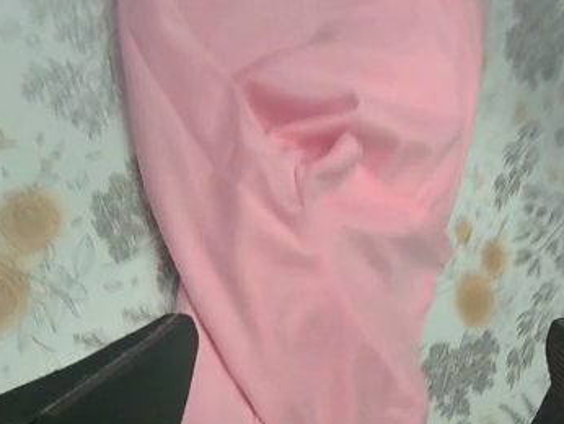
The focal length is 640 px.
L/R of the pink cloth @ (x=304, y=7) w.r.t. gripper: left
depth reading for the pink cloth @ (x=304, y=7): 43 centimetres
